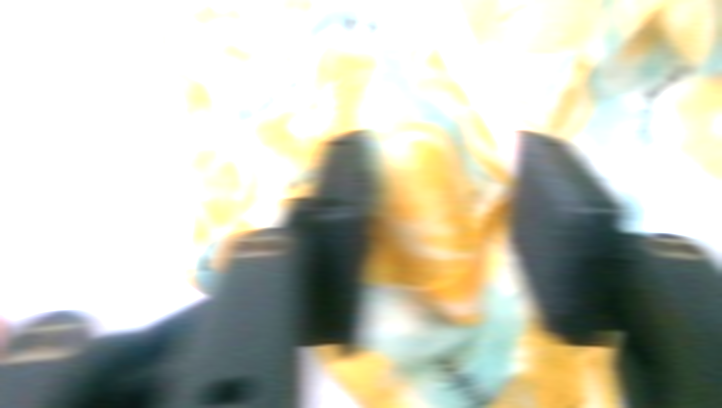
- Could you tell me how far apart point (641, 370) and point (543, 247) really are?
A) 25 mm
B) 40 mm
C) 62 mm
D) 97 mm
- A
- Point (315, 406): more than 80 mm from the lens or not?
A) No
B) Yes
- B
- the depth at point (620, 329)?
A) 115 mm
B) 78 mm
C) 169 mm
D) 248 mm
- B
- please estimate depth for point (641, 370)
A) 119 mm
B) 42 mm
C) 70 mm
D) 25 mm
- C
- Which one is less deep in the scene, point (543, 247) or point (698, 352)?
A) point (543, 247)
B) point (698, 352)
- B
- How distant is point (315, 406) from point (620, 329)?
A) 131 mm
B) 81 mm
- A
